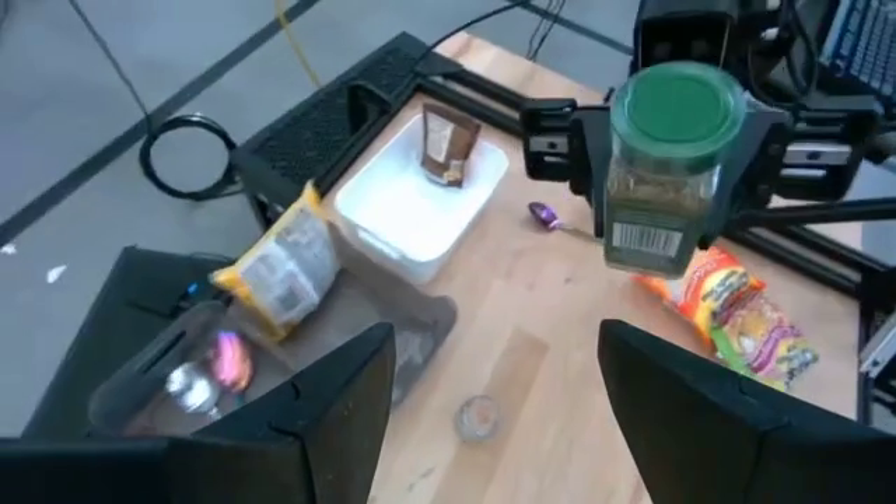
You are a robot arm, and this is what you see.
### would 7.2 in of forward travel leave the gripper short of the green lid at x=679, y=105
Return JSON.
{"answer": false}

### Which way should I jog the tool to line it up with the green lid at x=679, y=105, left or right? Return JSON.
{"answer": "right"}

